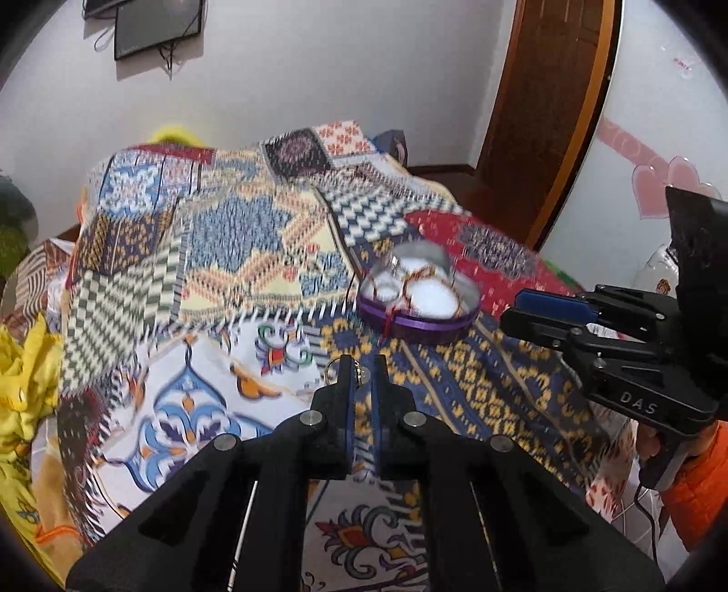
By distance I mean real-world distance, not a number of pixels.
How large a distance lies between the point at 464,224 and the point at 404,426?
0.325 m

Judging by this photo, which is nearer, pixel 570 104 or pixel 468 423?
pixel 468 423

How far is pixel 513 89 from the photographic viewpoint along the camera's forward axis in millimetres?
1343

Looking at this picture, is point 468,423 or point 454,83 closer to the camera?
point 468,423

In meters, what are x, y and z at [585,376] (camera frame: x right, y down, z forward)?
(0.098, 0.037, 0.092)

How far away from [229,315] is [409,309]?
144mm

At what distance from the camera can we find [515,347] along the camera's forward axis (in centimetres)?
21.2

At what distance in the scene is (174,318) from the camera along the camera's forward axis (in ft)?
0.621

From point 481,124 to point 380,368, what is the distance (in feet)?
7.433

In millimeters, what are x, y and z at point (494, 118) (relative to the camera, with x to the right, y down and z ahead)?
(949, -1284, 1601)

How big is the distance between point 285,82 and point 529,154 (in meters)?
1.559

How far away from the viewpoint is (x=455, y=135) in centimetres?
174.2

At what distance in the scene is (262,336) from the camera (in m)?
0.202

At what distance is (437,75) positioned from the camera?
1.299m

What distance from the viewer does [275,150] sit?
0.638 m

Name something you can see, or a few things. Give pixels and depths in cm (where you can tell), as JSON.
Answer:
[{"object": "small ring", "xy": [336, 366]}, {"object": "purple jewelry box", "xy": [419, 313], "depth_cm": 20.1}]

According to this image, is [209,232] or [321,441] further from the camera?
[209,232]

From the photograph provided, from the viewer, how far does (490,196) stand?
182.6 centimetres
